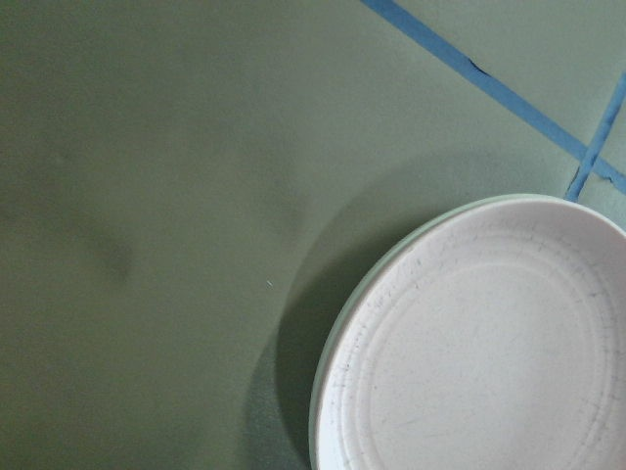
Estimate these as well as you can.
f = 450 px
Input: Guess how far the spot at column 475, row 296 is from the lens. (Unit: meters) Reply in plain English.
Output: Looking through the camera, the spot at column 475, row 296 is about 0.258 m away.
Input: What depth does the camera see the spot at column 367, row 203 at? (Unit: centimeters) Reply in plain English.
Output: Measured from the camera, the spot at column 367, row 203 is 24.3 cm away.
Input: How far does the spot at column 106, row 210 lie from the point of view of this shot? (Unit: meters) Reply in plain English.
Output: The spot at column 106, row 210 lies at roughly 0.206 m from the camera.
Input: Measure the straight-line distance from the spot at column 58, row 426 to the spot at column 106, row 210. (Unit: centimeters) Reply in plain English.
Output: The spot at column 58, row 426 and the spot at column 106, row 210 sit about 10.5 cm from each other.
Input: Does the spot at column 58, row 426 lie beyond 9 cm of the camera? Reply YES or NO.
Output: YES
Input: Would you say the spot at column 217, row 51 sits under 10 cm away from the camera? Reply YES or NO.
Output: NO
